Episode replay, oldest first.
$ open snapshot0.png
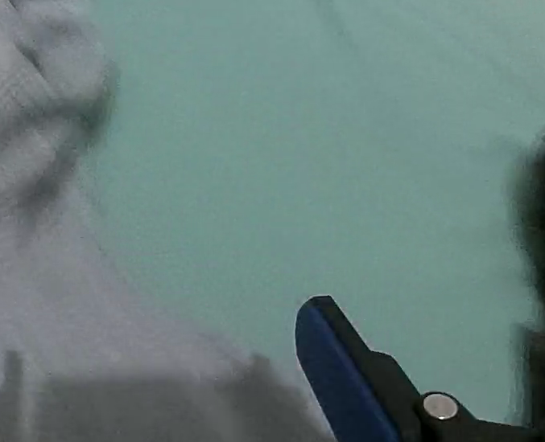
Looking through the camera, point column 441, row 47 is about 37cm away.
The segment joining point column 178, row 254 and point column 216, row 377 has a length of 6cm.
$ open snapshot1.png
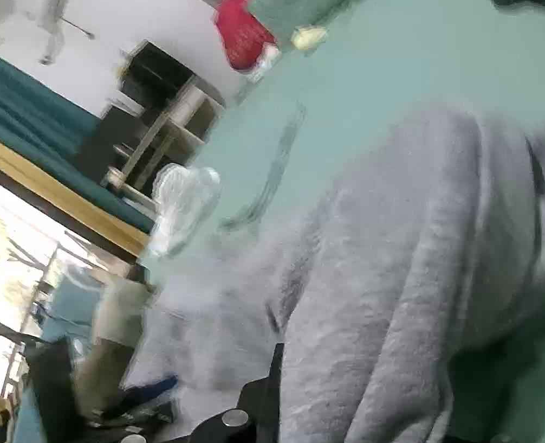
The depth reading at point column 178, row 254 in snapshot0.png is 22cm.
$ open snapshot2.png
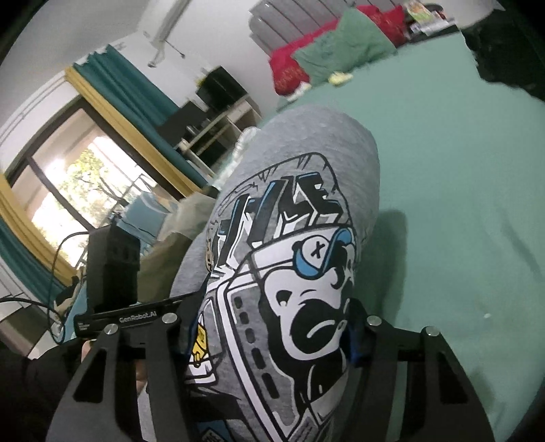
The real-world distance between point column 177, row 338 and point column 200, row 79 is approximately 241cm.
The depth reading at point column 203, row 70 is 161cm.
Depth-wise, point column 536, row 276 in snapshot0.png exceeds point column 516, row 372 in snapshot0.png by 4cm.
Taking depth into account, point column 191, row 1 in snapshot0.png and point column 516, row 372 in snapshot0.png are 32cm apart.
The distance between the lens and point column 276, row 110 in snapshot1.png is 67cm.
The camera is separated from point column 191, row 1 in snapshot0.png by 33cm.
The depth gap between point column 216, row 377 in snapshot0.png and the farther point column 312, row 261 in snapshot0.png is 4cm.
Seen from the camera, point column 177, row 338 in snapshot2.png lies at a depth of 7cm.
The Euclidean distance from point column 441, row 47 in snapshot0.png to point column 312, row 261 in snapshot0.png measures 23cm.
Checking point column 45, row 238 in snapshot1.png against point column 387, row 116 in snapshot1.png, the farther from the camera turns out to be point column 45, row 238 in snapshot1.png.
